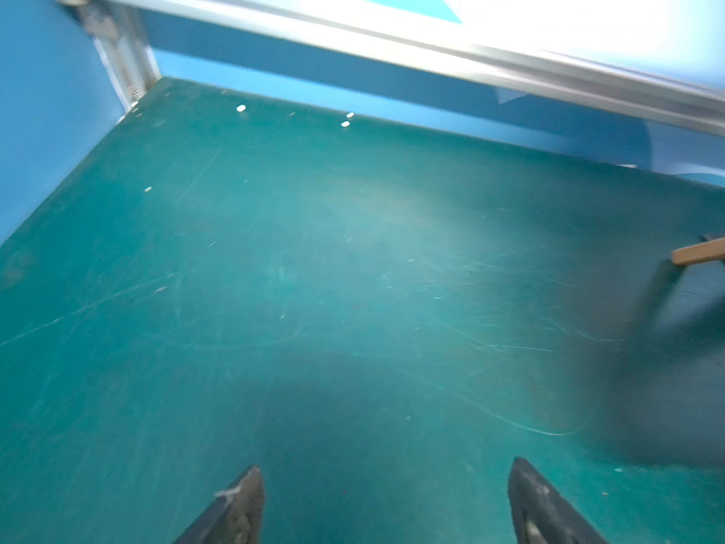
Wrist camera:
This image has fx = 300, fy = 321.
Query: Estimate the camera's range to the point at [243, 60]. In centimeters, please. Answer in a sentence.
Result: It's 33.0 cm away.
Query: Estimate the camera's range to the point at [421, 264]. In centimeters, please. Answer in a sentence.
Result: It's 23.2 cm away.
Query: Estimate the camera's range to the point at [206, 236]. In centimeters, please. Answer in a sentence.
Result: It's 22.5 cm away.
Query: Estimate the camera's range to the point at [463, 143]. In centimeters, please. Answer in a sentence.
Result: It's 33.6 cm away.
